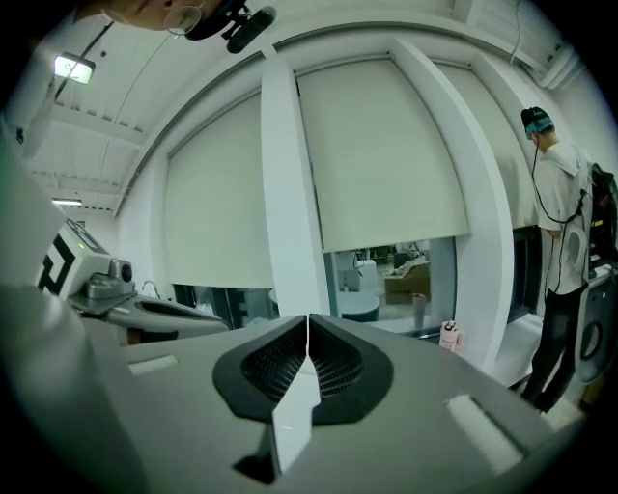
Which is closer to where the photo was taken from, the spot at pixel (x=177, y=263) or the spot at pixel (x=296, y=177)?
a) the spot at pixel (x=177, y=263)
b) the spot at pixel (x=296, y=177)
b

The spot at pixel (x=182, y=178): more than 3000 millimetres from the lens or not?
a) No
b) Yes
a

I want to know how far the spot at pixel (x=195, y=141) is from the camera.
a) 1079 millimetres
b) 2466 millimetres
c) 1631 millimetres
a

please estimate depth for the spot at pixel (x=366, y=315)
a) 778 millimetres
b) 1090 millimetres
b

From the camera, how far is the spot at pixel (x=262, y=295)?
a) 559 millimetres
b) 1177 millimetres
b

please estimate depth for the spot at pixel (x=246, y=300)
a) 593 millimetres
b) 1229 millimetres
b

